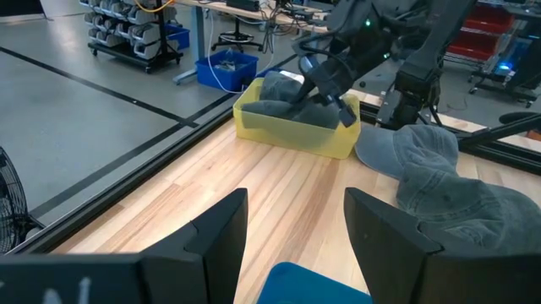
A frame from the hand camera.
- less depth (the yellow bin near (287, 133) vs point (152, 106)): yellow bin near (287, 133)
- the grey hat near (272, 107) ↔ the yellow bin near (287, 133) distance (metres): 0.06
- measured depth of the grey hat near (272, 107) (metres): 0.54
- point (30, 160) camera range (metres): 1.78
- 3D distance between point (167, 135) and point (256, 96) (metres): 1.71
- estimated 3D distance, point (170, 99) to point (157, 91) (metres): 0.21
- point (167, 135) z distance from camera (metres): 2.16
